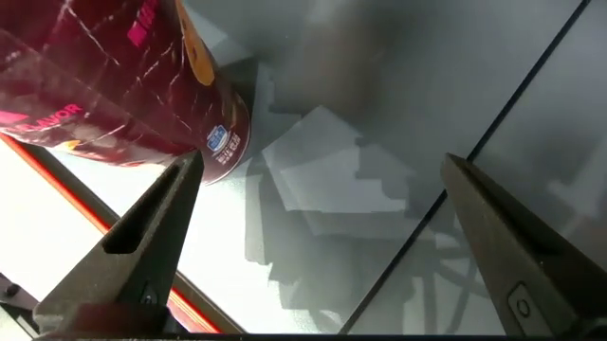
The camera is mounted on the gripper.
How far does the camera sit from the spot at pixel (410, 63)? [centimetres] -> 19.7 cm
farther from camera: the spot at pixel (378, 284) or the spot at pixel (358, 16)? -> the spot at pixel (358, 16)
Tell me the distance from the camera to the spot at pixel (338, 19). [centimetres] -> 20.3 cm
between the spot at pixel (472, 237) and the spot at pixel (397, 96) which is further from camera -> the spot at pixel (397, 96)
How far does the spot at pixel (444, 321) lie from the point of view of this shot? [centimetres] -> 16.5 cm
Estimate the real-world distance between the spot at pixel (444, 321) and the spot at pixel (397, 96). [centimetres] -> 13.2 cm
